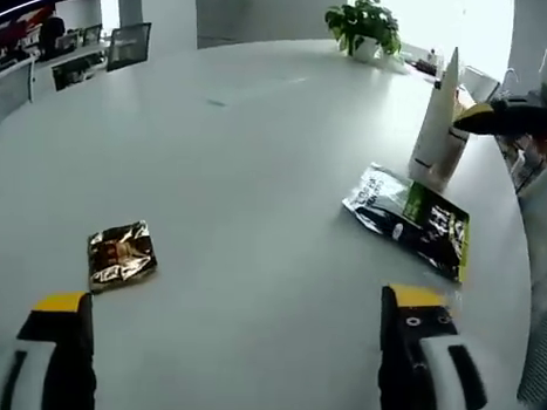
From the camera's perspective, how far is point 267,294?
0.573ft

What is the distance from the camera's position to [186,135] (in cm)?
32.6

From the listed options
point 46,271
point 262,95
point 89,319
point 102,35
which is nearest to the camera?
point 89,319

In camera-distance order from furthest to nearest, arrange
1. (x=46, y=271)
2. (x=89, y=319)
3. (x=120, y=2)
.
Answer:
(x=120, y=2)
(x=46, y=271)
(x=89, y=319)

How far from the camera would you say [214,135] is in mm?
331

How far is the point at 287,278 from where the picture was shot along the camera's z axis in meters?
0.187

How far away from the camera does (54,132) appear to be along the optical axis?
319mm

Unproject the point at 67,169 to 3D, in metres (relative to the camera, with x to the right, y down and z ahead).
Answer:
(-0.279, -0.042, 0.248)

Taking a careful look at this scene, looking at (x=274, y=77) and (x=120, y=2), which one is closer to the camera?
(x=274, y=77)

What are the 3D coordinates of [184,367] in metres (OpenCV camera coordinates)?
(-0.052, 0.107, 0.127)

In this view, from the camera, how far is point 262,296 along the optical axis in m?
0.173

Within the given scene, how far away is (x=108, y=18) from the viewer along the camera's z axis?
318.9 centimetres

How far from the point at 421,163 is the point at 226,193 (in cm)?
23.8

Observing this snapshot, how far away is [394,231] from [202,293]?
18.4cm

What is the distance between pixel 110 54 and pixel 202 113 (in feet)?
6.627

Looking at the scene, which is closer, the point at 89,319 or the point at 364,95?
the point at 89,319

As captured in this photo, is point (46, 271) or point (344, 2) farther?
point (344, 2)

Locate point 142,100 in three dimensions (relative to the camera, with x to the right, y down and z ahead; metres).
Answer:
(-0.269, -0.215, 0.426)

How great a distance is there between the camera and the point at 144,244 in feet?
0.619

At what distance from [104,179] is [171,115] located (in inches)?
7.18

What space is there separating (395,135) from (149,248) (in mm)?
411

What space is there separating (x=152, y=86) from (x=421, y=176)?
1.917ft

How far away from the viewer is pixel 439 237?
8.72 inches
